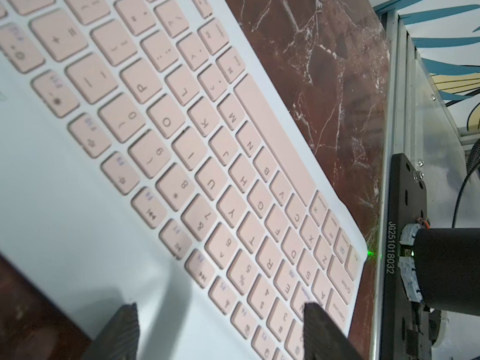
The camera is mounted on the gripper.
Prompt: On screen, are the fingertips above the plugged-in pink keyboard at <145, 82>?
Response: No.

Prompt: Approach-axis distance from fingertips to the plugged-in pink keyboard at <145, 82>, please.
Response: Estimated 6.1 centimeters.

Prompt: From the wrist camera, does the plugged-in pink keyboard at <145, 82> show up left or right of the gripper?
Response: Going by the photo, left.

